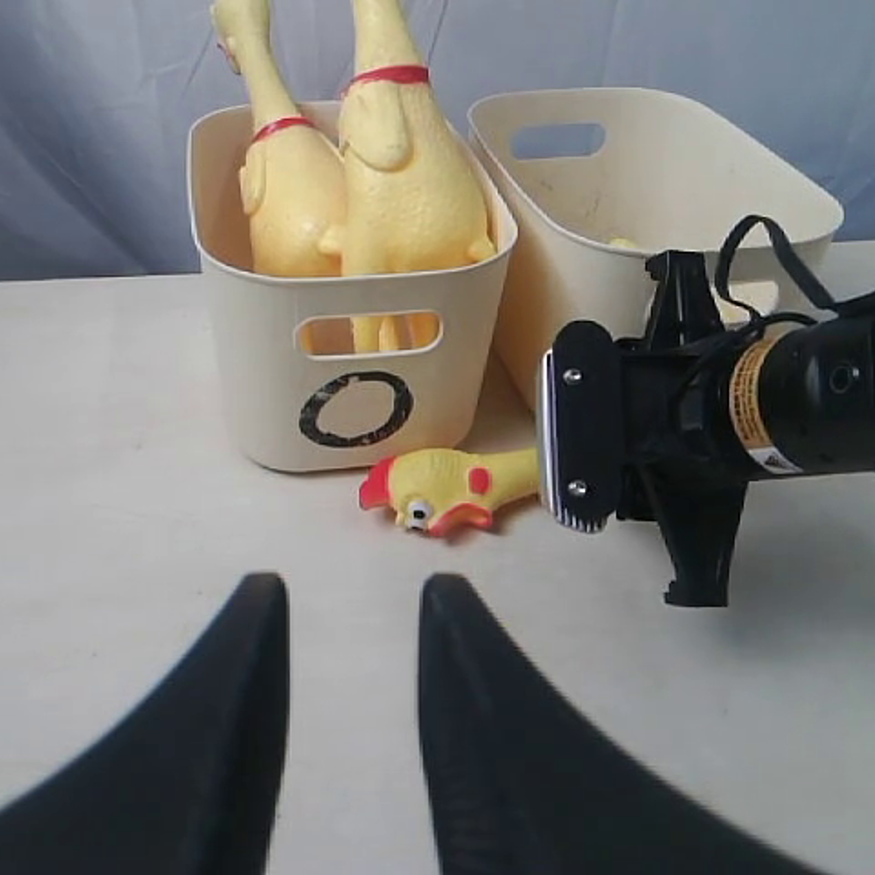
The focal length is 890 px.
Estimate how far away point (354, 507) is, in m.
0.524
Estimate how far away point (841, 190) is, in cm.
90.9
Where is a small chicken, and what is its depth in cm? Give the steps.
Position in the image: (436, 491)
Edge pixels: (448, 448), (450, 532)
Size in pixels = √((450 − 448)² + (532 − 448)²) = 84 px
Actual size ≈ 4.7 cm
Distance = focal length × actual size / size in pixels = 890 × 4.7 / 84 = 49.8 cm
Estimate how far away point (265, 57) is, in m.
0.625
